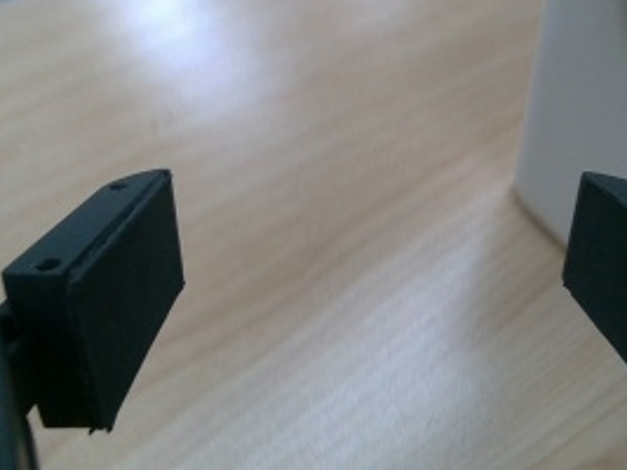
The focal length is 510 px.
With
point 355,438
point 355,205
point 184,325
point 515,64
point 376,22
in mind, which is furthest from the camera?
point 376,22

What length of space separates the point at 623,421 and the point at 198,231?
0.190 metres

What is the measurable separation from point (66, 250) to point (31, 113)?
29.4 centimetres

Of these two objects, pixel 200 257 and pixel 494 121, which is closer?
pixel 200 257

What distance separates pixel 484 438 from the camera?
0.569ft

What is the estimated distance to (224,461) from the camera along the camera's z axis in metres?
0.184

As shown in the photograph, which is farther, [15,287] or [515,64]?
[515,64]

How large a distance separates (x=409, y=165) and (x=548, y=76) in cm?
9.0

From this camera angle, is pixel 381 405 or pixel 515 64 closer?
pixel 381 405

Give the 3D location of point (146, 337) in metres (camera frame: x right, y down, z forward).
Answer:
(-0.029, 0.018, 0.093)

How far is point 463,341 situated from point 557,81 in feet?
0.330

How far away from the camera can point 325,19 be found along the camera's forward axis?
0.339 metres

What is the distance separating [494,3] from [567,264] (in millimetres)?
280

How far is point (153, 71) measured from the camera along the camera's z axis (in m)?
0.331

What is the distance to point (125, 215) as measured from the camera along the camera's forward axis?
0.088 m

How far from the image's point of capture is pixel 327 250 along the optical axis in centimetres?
22.9

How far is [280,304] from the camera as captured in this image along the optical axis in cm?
21.6

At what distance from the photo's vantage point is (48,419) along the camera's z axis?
7.8 cm

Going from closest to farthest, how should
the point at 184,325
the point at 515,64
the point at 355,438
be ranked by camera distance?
the point at 355,438
the point at 184,325
the point at 515,64

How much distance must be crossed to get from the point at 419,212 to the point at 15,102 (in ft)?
0.888

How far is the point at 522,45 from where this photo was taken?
293 mm

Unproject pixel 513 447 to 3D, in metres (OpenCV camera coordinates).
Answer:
(0.068, 0.072, 0.170)

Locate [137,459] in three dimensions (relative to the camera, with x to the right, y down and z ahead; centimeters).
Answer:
(-6.3, 8.0, 18.9)
